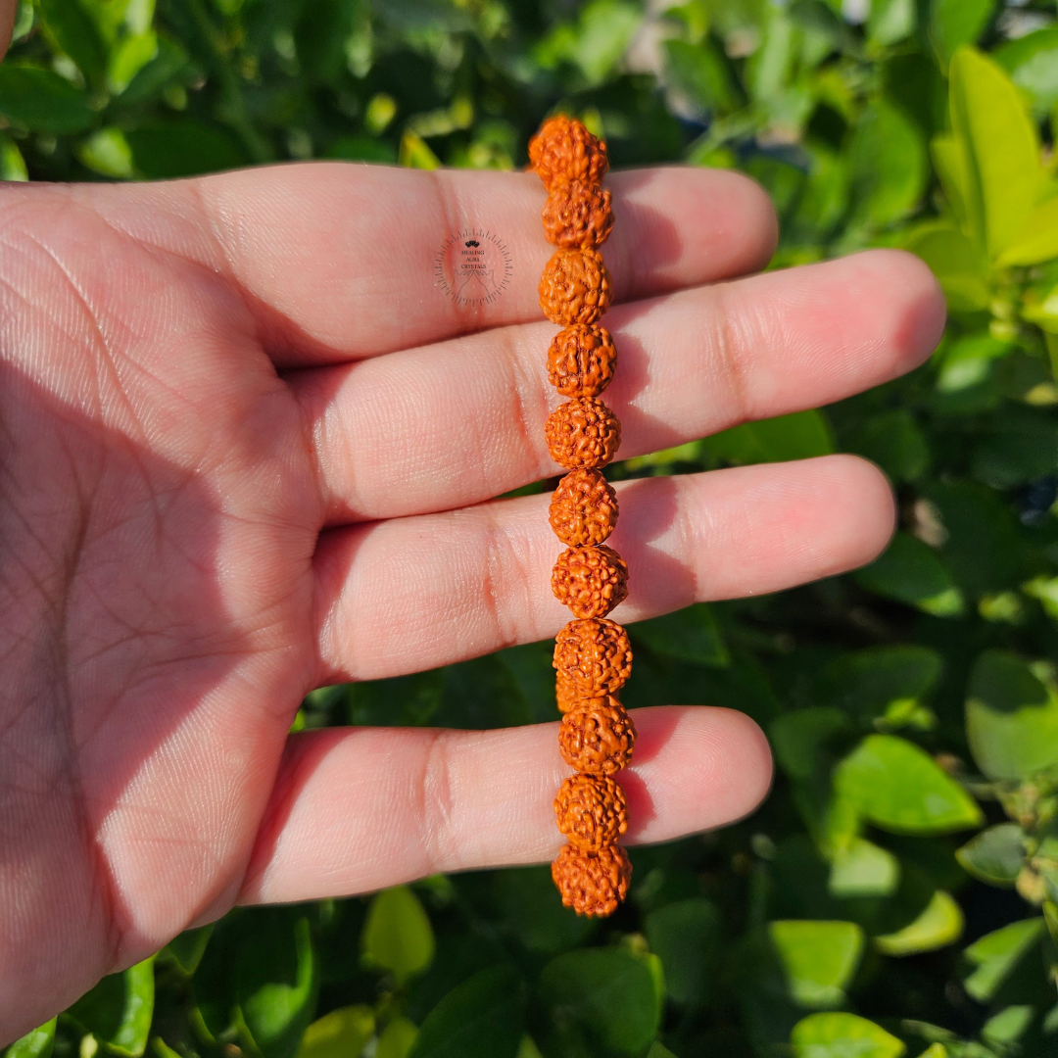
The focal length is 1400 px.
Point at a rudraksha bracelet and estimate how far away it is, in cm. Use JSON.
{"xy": [586, 520], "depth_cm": 16.0}
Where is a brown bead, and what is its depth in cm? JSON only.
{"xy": [567, 153], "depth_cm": 16.5}
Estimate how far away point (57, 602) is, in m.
0.15
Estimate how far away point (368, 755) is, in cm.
16.4
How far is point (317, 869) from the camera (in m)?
0.16
